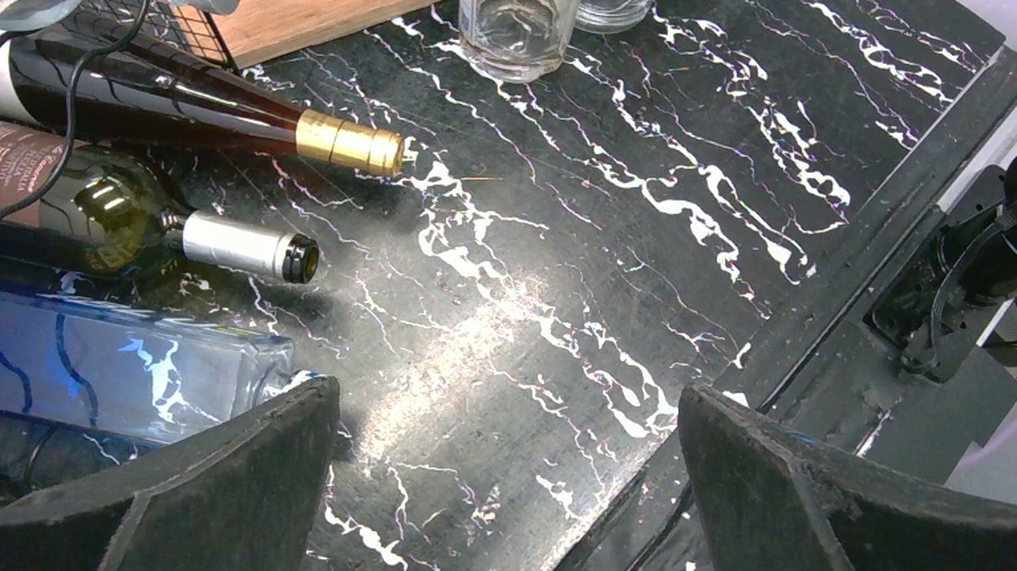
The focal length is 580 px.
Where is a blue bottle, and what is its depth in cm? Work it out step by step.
Location: (122, 372)
Opposite edges: (113, 435), (138, 310)
Apparent span = √((138 - 113)² + (435 - 310)²) = 127 px
Physical span ≈ 6.2 cm
Depth = focal length · physical span / apparent span = 580 · 6.2 / 127 = 28.3 cm
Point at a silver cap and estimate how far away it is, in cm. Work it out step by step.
Location: (246, 247)
Opposite edges: (243, 273), (254, 226)
Apparent span = √((254 - 243)² + (273 - 226)²) = 48 px
Physical span ≈ 2.7 cm
Depth = focal length · physical span / apparent span = 580 · 2.7 / 48 = 32.6 cm
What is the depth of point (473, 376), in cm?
37.2
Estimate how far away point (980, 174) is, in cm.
47.4
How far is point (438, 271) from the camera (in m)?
0.392
